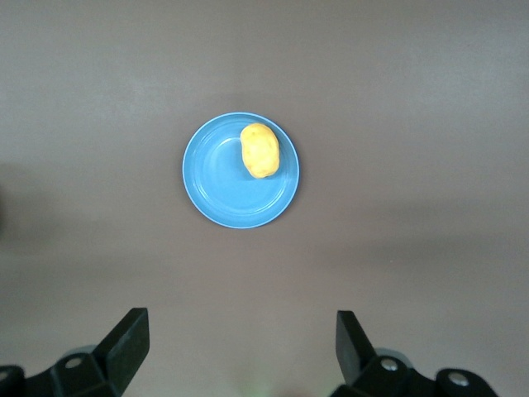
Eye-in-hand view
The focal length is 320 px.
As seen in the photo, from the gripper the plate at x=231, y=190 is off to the left.
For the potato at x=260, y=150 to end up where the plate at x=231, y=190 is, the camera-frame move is 5 cm left, 6 cm down and 6 cm forward.
